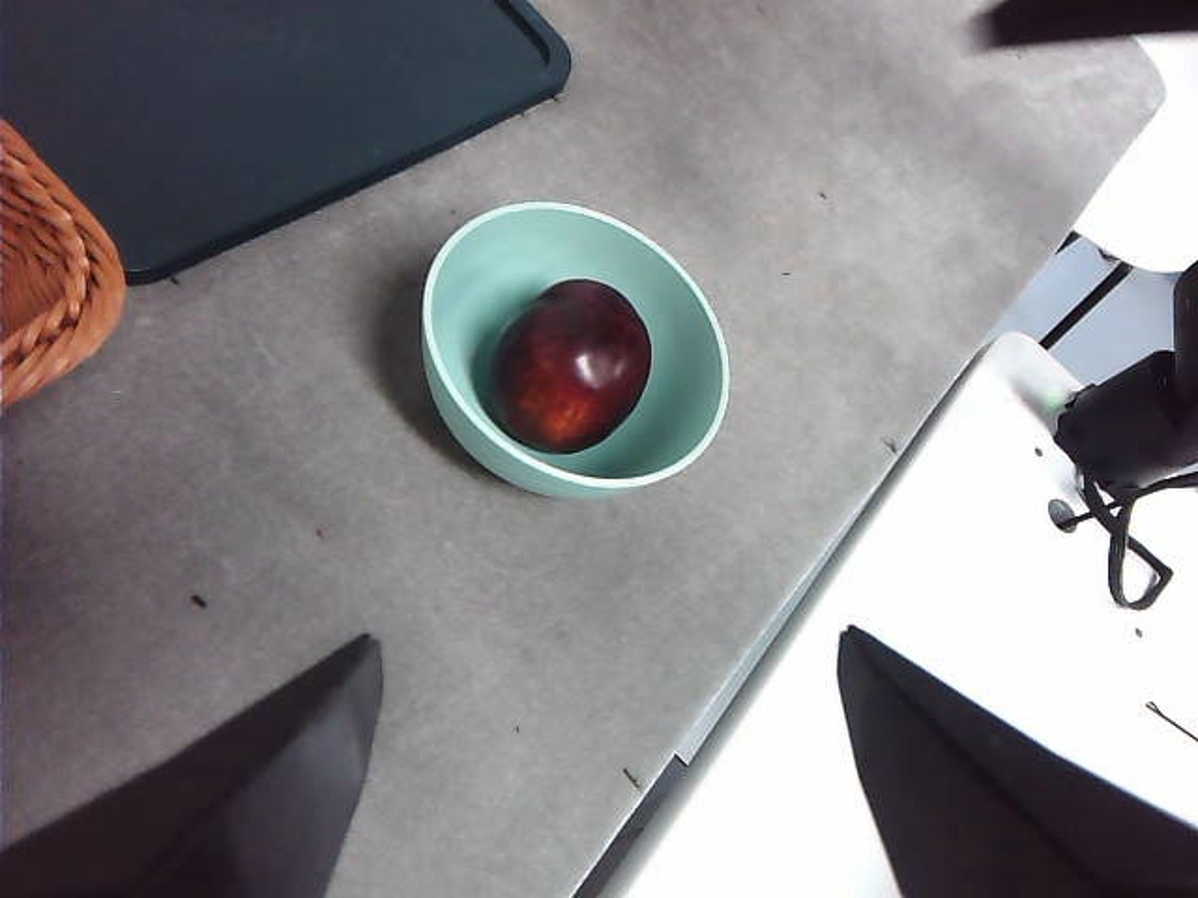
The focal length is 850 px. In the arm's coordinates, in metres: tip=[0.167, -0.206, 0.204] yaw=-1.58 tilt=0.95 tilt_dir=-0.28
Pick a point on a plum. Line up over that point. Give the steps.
Plum: at (569, 365)
Going straight down, the gripper lands at: (412, 822)
Offset right in the picture ~ 0.029 m
Offset up in the picture ~ 0.147 m
Picture right, in the arm's axes = (cos(yaw), sin(yaw)) = (cos(-1.58), sin(-1.58)) = (-0.009, -1.000)
Picture up, in the arm's axes = (-sin(yaw), cos(yaw)) = (1.000, -0.009)
Move = offset right * picture right + offset up * picture up = 0.029 * (-0.009, -1.000) + 0.147 * (1.000, -0.009) = (0.147, -0.030) m
Goal = tip + move = (0.167, -0.206) + (0.147, -0.030) = (0.314, -0.236) m
Distance to move = sqrt(0.147**2 + (-0.030)**2) = 0.150 m
Lined up to begin with (within 0.02 m)? 0.150 >= 0.02, so no
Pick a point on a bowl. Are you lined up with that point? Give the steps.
Bowl: at (695, 337)
Going straight down, the gripper lands at: (412, 822)
Offset right in the picture ~ 0.083 m
Offset up in the picture ~ 0.180 m
Picture right, in the arm's axes = (cos(yaw), sin(yaw)) = (cos(-1.58), sin(-1.58)) = (-0.009, -1.000)
Picture up, in the arm's axes = (-sin(yaw), cos(yaw)) = (1.000, -0.009)
Move = offset right * picture right + offset up * picture up = 0.083 * (-0.009, -1.000) + 0.180 * (1.000, -0.009) = (0.179, -0.085) m
Goal = tip + move = (0.167, -0.206) + (0.179, -0.085) = (0.346, -0.291) m
Distance to move = sqrt(0.179**2 + (-0.085)**2) = 0.198 m
Lined up (within 0.02 m)? 0.198 >= 0.02, so no
